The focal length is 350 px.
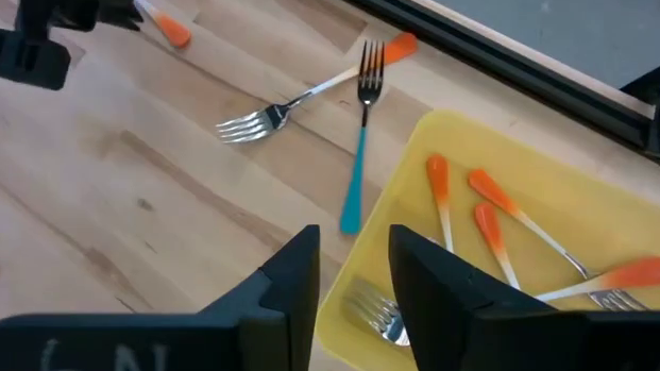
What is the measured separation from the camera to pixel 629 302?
266mm

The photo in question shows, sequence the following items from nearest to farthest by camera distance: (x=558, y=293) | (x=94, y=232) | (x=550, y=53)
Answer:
(x=558, y=293), (x=94, y=232), (x=550, y=53)

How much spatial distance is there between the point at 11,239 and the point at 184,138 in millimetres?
203

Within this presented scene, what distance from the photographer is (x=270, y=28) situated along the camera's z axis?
0.350 metres

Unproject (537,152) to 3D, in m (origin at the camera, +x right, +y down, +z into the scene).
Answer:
(0.178, -0.028, 0.296)

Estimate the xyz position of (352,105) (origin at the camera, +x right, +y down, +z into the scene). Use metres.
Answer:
(0.021, -0.074, 0.325)

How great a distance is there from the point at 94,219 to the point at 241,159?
0.159 m

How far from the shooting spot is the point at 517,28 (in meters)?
1.196

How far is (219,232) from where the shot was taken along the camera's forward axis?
31.9 cm

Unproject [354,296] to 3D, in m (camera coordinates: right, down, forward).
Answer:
(0.021, 0.093, 0.293)

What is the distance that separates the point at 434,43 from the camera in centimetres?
32.1

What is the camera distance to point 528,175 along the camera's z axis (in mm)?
293

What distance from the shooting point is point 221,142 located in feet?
1.097

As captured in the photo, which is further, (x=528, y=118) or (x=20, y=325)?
(x=528, y=118)

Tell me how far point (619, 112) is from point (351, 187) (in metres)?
0.227

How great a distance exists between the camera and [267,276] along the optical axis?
70 millimetres

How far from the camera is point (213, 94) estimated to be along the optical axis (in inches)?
13.58

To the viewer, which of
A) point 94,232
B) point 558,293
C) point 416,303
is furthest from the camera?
point 94,232

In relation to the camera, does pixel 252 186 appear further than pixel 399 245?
Yes

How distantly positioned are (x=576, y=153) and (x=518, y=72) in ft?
0.277

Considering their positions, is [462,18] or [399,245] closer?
[399,245]

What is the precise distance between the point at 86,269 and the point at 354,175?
0.887 ft

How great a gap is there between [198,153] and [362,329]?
0.221m
